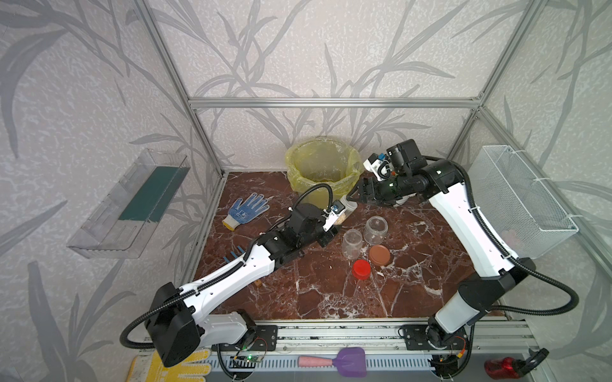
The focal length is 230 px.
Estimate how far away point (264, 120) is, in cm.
104.2
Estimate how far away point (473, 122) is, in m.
1.012
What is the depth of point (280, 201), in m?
1.105
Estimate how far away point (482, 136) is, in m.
0.985
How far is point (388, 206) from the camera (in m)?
0.643
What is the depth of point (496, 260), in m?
0.425
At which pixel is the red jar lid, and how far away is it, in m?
(361, 269), 0.886 m
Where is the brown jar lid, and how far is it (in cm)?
(379, 255), 92.1 cm
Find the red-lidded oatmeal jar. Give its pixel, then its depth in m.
(351, 242), 0.843 m
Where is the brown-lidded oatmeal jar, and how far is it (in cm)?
(375, 231), 88.8 cm
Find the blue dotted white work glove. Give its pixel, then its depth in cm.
(240, 213), 105.9 cm
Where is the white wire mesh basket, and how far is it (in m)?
(529, 213), 0.624 m
